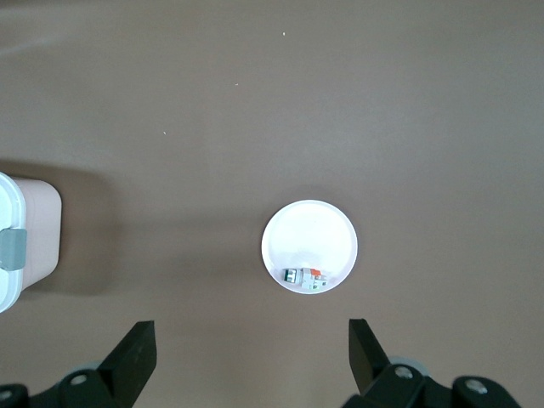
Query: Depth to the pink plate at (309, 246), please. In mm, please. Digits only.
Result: 647
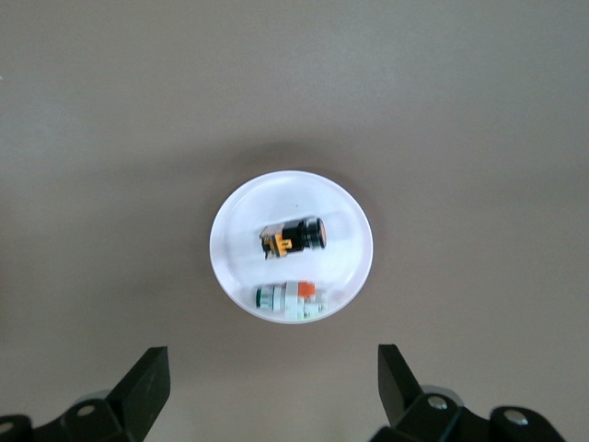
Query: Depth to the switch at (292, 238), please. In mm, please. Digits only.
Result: 378
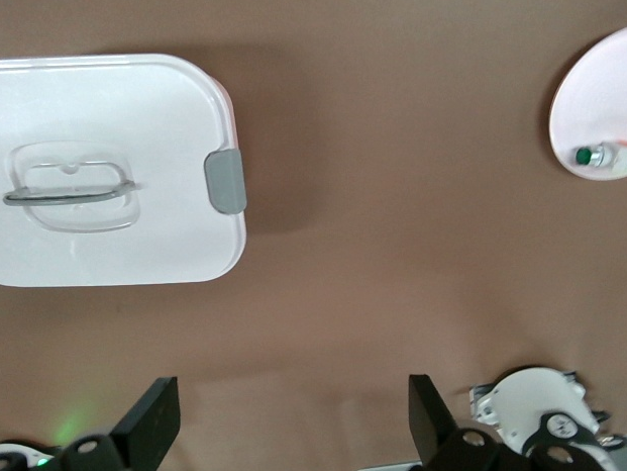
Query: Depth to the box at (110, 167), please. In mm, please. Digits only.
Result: 389
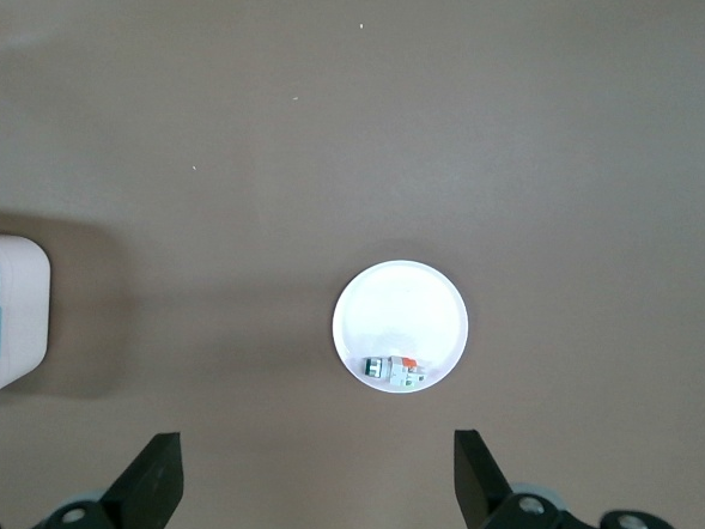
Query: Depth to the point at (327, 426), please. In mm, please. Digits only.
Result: 663
